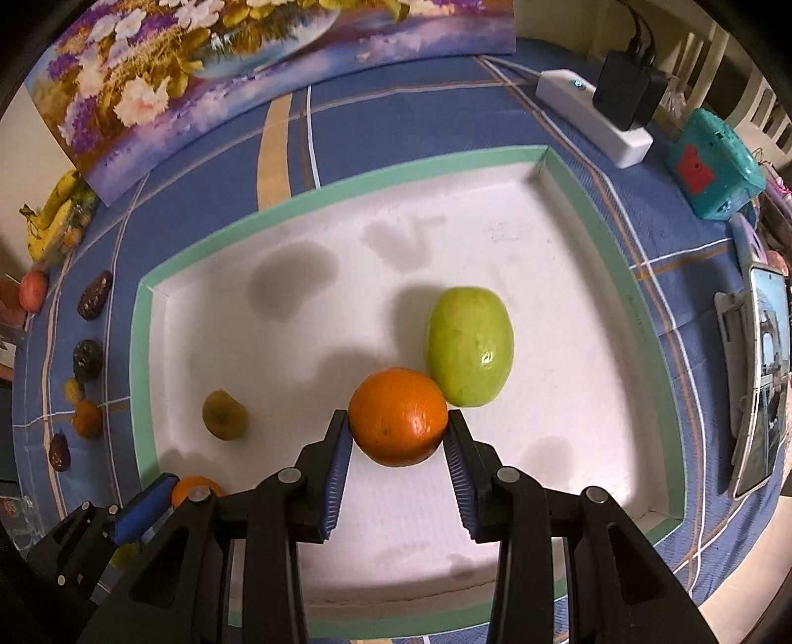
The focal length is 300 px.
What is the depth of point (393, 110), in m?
0.202
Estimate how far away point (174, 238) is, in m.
0.199
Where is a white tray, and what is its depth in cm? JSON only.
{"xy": [278, 311], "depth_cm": 16.7}
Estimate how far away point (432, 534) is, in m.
0.127
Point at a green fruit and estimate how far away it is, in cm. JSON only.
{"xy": [469, 334], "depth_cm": 11.3}
